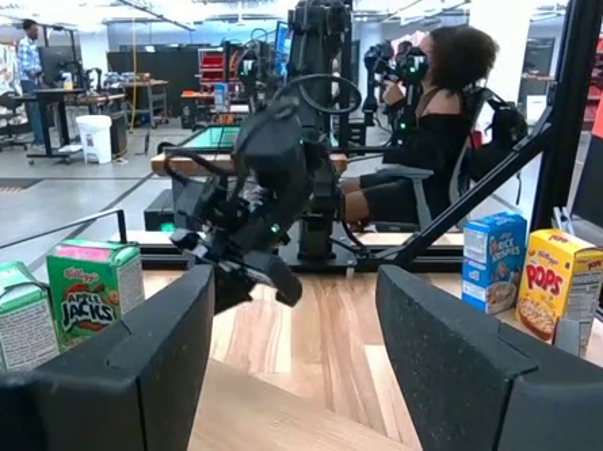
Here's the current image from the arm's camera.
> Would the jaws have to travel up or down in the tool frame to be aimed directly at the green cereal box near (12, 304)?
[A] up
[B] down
B
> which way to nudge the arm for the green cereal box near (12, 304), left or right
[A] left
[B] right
A
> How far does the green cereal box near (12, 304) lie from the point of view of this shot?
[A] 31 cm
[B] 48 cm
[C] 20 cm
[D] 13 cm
A
